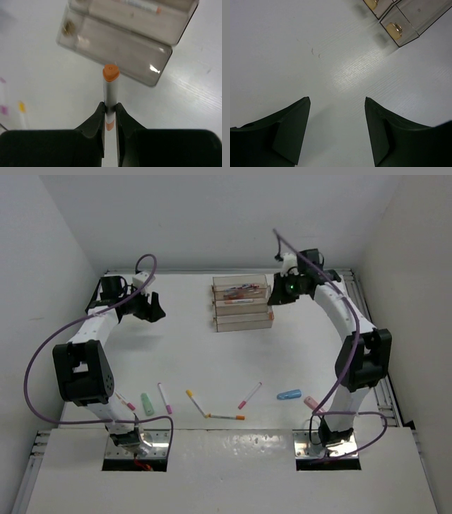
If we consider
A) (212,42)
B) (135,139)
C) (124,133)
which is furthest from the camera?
(212,42)

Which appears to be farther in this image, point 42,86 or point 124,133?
point 42,86

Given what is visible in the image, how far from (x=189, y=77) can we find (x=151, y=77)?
76 mm

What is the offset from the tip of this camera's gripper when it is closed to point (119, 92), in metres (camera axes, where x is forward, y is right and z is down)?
(0.183, 0.018, -0.004)

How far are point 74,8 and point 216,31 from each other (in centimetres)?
31.9

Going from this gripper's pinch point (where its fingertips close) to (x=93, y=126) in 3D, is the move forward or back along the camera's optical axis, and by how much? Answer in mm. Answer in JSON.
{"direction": "back", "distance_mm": 65}

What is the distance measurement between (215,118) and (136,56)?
20.6 cm

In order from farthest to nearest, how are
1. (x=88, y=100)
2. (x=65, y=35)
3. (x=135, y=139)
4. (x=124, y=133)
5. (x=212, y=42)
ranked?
(x=88, y=100) → (x=65, y=35) → (x=212, y=42) → (x=124, y=133) → (x=135, y=139)

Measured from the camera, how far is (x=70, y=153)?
3.5 cm

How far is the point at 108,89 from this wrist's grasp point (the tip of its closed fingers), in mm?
39

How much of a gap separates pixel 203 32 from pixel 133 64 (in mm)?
150

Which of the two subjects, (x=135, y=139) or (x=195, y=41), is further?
(x=195, y=41)

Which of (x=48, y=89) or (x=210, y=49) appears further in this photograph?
(x=48, y=89)

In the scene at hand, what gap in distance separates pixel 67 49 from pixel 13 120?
1.078 ft

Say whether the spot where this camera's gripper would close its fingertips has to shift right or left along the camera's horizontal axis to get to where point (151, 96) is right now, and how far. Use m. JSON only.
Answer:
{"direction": "right", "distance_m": 0.088}

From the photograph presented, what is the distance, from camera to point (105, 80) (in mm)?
107

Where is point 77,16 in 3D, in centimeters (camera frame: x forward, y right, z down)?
(34.1, -9.1, -17.2)

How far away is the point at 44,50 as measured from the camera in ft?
1.269

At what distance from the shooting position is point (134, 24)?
299 mm

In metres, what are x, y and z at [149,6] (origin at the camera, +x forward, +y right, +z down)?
(0.284, 0.075, -0.166)

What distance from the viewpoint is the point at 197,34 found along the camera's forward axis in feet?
0.872

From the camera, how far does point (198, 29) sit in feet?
0.867

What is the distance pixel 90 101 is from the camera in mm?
361

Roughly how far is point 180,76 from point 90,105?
0.741 feet

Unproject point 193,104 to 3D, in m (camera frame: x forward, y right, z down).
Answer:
(0.285, 0.167, 0.040)

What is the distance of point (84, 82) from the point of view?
0.360m

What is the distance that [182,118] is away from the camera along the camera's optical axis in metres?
0.295
